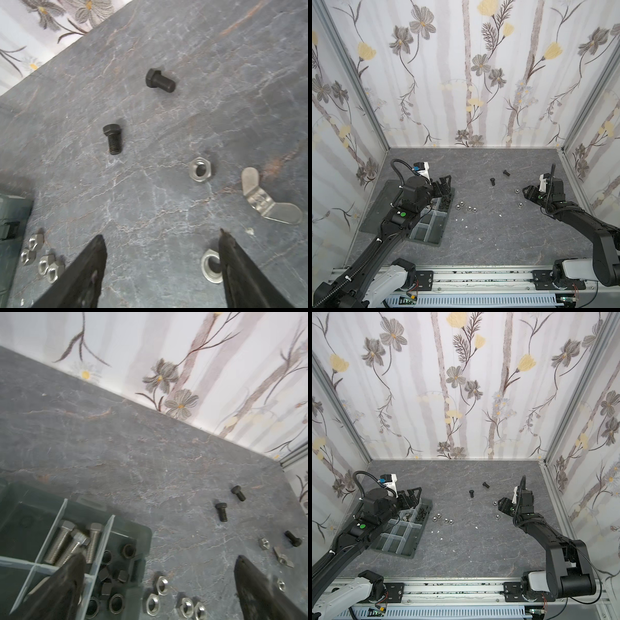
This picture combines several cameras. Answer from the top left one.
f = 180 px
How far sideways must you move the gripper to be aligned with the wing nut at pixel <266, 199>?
Right by 8.9 centimetres.
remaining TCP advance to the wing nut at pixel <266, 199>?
About 5.2 centimetres.
